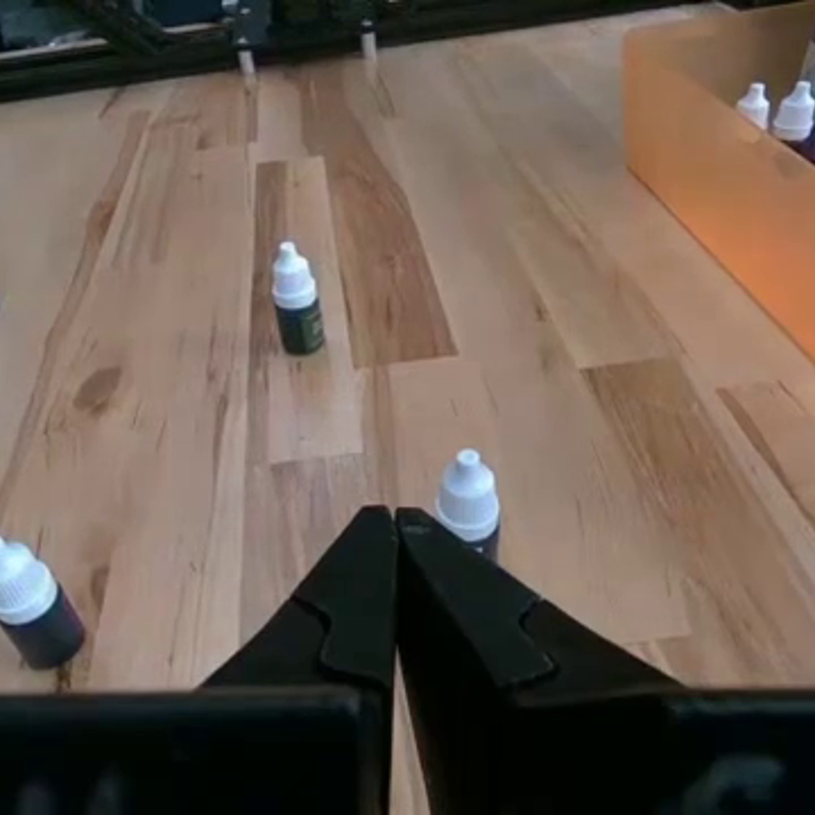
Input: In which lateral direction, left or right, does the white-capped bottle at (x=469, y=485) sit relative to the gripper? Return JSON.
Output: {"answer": "right"}
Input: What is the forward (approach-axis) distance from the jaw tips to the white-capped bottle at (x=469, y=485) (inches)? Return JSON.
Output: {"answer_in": 3}
